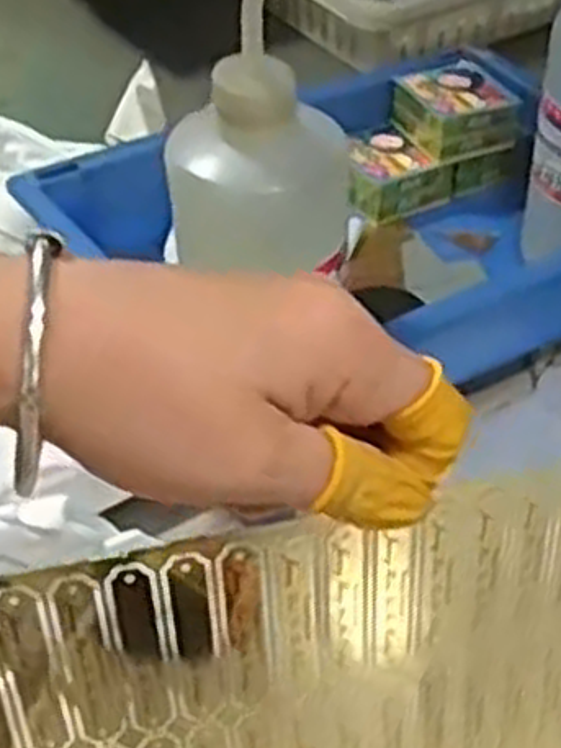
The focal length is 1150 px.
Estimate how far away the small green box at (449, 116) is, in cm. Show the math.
Endpoints: (391, 110), (522, 110)
True size ≈ 7.6 cm
Size in the image = 522 − 391 = 131 px
Depth = focal length × true size ÷ size in the image = 1150 × 7.6 ÷ 131 = 66.7 cm
